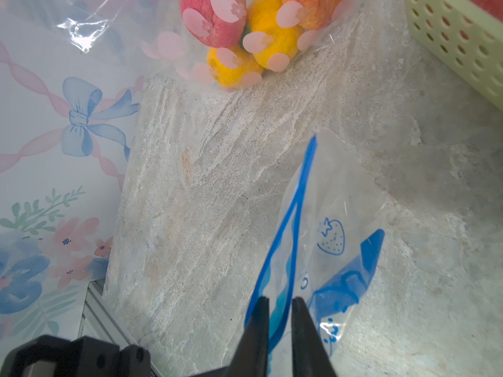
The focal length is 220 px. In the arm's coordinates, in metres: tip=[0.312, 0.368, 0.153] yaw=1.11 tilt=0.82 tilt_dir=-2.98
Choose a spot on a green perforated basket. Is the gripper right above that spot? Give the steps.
Green perforated basket: pixel (496, 68)
Going straight down, the gripper lands at: (362, 263)
Error right in the picture ~ 0.097 m
Error up in the picture ~ 0.119 m
Picture right, in the arm's axes = (cos(yaw), sin(yaw)) = (cos(1.11), sin(1.11)) = (0.445, 0.896)
Picture up, in the arm's axes = (-sin(yaw), cos(yaw)) = (-0.896, 0.445)
Move = error right * picture right + error up * picture up = 0.097 * (0.445, 0.896) + 0.119 * (-0.896, 0.445) = (-0.063, 0.140) m
Target = tip + move = (0.312, 0.368) + (-0.063, 0.140) = (0.249, 0.508) m
Length of the move = sqrt((-0.063)**2 + 0.140**2) = 0.154 m
Lined up (within 0.02 m)? 0.154 >= 0.02, so no
